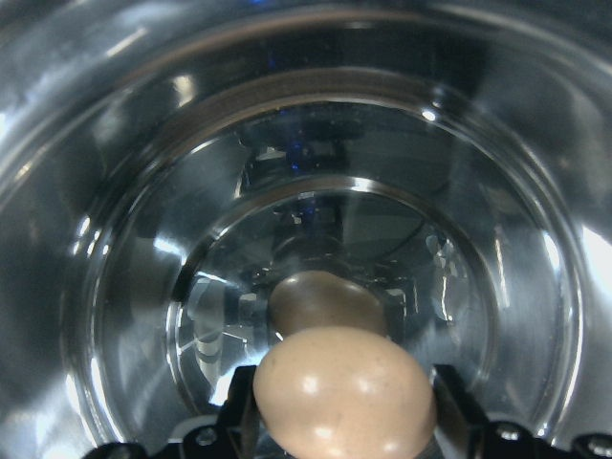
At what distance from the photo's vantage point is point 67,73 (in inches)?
4.19

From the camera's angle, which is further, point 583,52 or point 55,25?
point 583,52

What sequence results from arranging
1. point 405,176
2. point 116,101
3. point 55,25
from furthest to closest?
point 405,176
point 116,101
point 55,25

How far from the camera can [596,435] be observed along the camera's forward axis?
103 mm

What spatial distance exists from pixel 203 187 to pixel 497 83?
0.334ft

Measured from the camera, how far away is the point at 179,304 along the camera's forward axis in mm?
168

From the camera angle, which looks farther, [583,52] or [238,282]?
[238,282]

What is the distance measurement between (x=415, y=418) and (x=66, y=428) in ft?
0.376

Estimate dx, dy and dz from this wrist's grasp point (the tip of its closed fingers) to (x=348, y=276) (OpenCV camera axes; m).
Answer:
(0.003, -0.040, 0.013)

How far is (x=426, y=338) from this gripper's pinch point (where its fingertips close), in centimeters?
4.4

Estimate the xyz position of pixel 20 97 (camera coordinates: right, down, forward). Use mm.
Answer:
(-68, -31, 103)

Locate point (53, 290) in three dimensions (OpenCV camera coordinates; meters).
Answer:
(-0.084, 0.020, 0.144)

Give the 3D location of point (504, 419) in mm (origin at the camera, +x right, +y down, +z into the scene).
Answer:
(54, 53, 123)

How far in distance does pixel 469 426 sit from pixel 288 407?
49mm

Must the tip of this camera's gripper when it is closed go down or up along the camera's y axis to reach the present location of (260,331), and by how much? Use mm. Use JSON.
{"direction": "up", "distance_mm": 19}

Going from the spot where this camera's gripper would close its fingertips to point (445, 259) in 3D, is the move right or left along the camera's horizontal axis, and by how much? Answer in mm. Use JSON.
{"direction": "right", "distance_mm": 41}

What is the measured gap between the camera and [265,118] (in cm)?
14.3

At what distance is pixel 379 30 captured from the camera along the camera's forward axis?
0.120m

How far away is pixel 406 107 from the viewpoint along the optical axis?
138 mm

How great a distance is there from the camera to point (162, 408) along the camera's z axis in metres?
0.172

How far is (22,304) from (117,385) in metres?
0.049

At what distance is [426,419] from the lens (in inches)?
5.09

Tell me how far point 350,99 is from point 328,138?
0.015 meters

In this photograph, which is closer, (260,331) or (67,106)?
(67,106)

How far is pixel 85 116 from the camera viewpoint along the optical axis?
119 millimetres

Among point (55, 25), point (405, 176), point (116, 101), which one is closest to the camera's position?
point (55, 25)

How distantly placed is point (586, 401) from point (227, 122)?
6.72 inches
